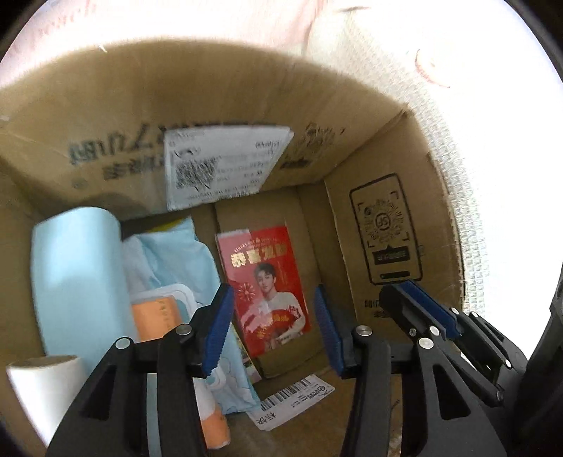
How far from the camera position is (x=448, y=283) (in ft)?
0.465

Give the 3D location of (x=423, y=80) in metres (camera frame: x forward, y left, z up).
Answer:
(0.135, -0.143, 0.151)

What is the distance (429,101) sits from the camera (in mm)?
137

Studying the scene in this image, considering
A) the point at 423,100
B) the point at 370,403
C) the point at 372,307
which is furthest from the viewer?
the point at 372,307

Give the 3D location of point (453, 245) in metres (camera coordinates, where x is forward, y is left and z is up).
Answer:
(0.137, -0.147, -0.009)

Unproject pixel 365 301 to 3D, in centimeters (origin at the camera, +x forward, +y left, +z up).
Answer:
(21.9, -9.7, -7.5)

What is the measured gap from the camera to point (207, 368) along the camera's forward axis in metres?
0.061

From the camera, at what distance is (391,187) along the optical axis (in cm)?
17.4

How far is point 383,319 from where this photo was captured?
0.661 ft

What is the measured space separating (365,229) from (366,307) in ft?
0.290

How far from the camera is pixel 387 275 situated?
193 millimetres

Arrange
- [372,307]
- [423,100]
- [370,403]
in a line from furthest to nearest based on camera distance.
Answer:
[372,307] > [423,100] > [370,403]

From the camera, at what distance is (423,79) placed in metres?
0.135

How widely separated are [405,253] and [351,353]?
0.479 ft

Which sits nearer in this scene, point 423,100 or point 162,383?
point 162,383

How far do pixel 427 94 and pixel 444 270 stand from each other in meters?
0.165

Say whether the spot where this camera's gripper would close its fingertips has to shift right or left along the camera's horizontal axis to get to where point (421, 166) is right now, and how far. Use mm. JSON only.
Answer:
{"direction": "right", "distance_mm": 121}

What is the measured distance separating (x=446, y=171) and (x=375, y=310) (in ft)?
0.517

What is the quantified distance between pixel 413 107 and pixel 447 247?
131mm

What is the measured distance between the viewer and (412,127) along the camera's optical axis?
142 millimetres

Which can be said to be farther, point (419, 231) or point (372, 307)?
point (372, 307)

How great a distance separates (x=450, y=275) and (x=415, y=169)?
0.317 feet

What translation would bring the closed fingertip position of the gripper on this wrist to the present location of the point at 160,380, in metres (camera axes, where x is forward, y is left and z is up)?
(-0.084, 0.035, -0.009)

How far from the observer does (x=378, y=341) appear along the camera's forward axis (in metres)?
0.065

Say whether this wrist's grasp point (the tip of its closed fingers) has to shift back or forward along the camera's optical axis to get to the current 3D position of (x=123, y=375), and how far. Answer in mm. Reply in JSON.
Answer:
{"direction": "back", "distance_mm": 84}

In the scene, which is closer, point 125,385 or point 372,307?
point 125,385

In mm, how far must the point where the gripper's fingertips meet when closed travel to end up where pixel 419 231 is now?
133
